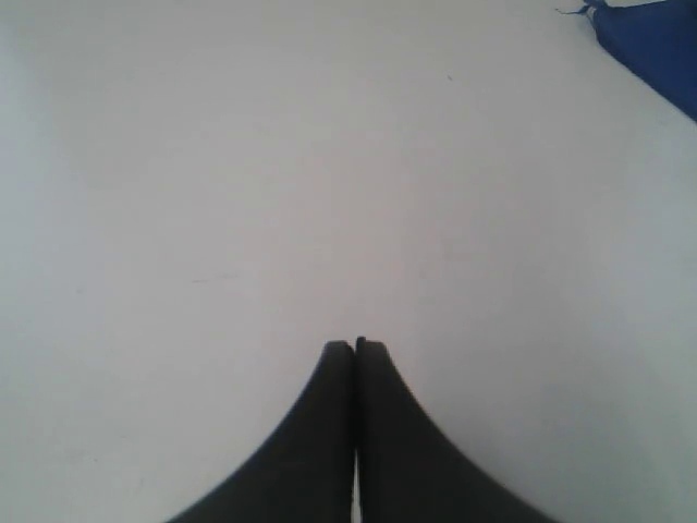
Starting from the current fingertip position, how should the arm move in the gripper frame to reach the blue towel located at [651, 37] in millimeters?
228 mm to the right, 70 mm up, 333 mm forward

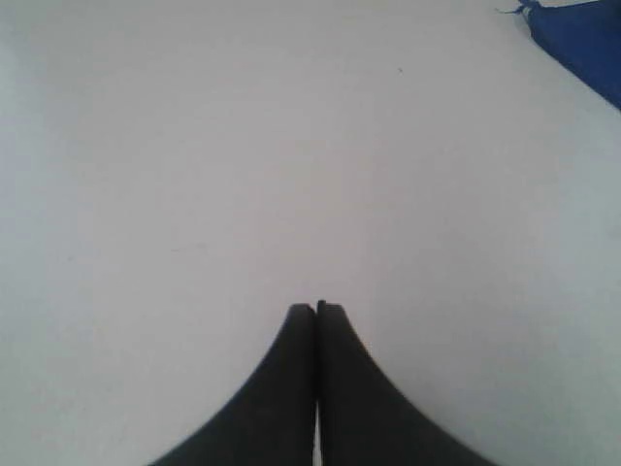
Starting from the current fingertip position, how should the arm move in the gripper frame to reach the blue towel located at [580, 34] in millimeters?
228 mm to the right, 69 mm up, 333 mm forward

